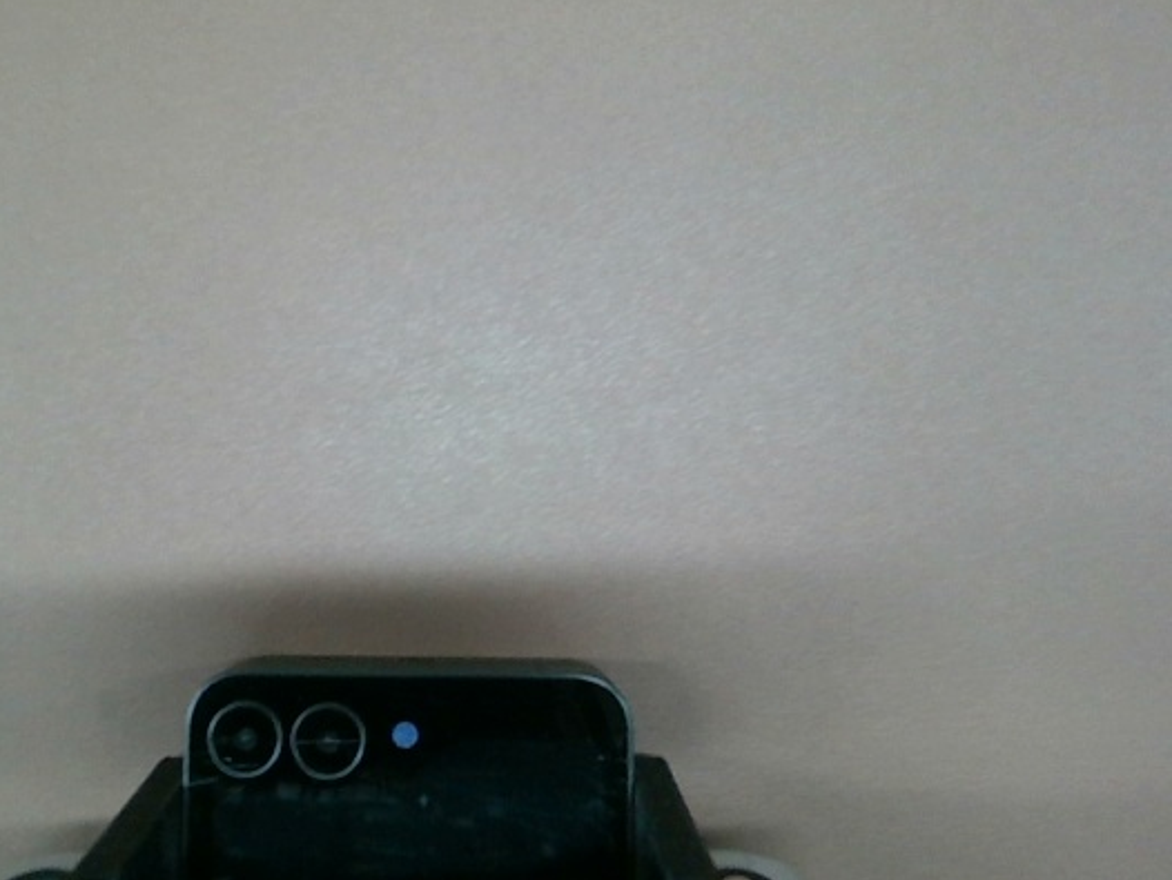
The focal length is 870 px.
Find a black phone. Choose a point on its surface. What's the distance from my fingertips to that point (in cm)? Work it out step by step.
Where the fingertips would meet: at (411, 790), depth ≈ 16.4 cm
Black phone: at (411, 798), depth ≈ 13.5 cm
Forward = object depth − fingertip depth = 13.5 − 16.4 = -2.9 cm
Right of the fingertips ≈ 0.2 cm
Down from the fingertips ≈ -1.0 cm
Straight-line distance = √(forward² + right² + down²) = √((-2.9)² + 0.2² + (-1.0)²) = 3.1 cm
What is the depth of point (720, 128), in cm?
15.7
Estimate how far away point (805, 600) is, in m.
0.153
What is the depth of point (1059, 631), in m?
0.152
